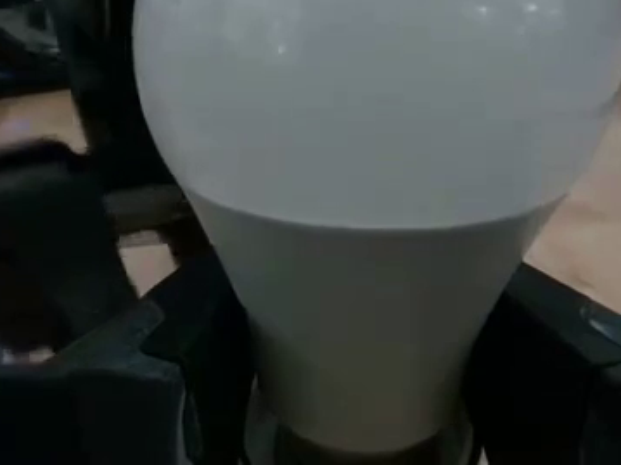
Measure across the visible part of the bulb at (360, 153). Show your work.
Physical span ≈ 4.9 cm
Endpoints: (161, 153), (592, 153)
Span in the image = 592 − 161 = 431 px
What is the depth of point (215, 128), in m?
0.060
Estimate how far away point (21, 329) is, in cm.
12.7
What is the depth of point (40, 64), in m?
0.512
